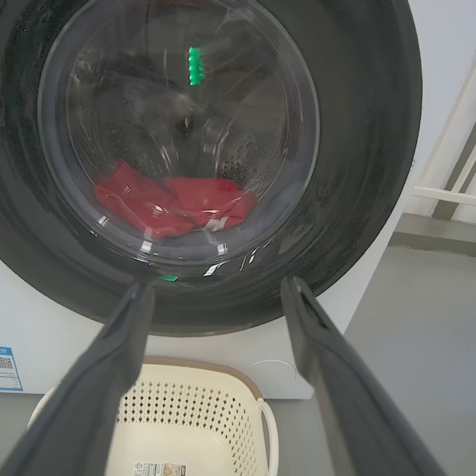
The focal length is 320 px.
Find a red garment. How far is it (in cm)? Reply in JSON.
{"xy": [208, 203], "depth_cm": 47.1}
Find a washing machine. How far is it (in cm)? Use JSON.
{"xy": [166, 144], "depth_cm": 42.9}
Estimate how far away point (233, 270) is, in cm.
40.0
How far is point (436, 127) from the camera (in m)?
0.364
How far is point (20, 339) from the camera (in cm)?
45.1
